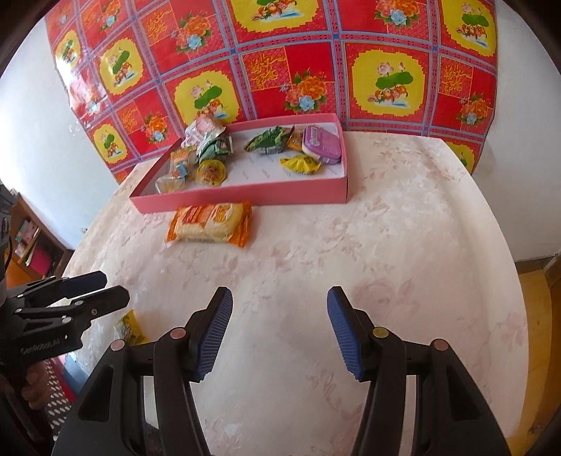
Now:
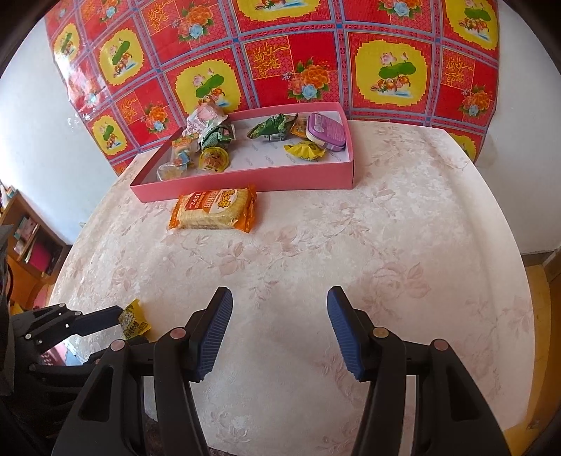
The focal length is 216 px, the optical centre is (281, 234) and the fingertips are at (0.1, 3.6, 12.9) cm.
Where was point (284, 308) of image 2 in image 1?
[276, 322]
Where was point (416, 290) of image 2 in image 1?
[407, 306]
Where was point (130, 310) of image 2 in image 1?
[127, 322]
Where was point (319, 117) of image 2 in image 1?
[315, 130]
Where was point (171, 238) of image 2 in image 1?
[169, 251]
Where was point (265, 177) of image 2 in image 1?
[261, 191]
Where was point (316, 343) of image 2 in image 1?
[306, 355]
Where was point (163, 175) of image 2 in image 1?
[162, 188]
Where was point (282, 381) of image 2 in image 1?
[274, 391]
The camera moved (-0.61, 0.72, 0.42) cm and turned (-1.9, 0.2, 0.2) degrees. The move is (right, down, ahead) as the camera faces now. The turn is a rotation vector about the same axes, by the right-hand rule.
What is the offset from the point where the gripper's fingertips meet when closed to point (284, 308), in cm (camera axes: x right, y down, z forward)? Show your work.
In image 1: (276, 322)
Lens distortion: small
With the camera's turn undone = (276, 322) rotated by (1.9, -0.2, -0.2) degrees = (276, 314)
Shift in x = 276 − 284 = -8 px, too small to triangulate
Depth by eye ≈ 14.4 cm
Right of the camera ≈ 0.2 cm
Down from the camera ≈ 5.1 cm
From the fingertips = (right, down, depth) − fingertips = (0.2, 5.1, 14.4) − (0.1, 3.6, 12.9) = (0.1, 1.5, 1.5) cm
Is that point where the fingertips would close? no
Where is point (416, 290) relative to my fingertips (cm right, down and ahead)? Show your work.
In image 1: (407, 306)
Lens distortion: too large to triangulate
Depth by eye ≈ 13.0 cm
Right of the camera ≈ 9.8 cm
Down from the camera ≈ 4.0 cm
From the fingertips = (right, down, depth) − fingertips = (9.8, 4.0, 13.0) − (0.1, 3.6, 12.9) = (9.7, 0.4, 0.1) cm
Is that point where the fingertips would close? no
